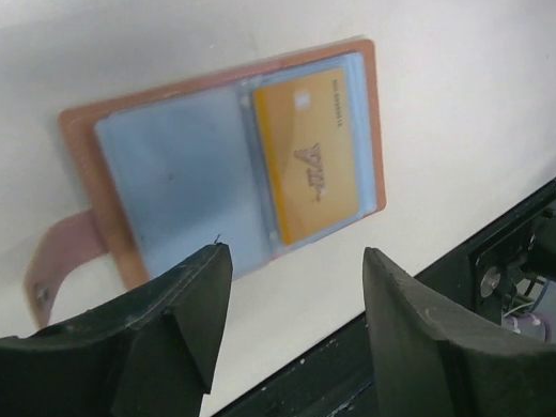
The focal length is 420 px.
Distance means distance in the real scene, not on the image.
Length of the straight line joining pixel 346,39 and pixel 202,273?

15.9 cm

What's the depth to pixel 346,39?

21.9 cm

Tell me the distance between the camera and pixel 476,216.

33.4 cm

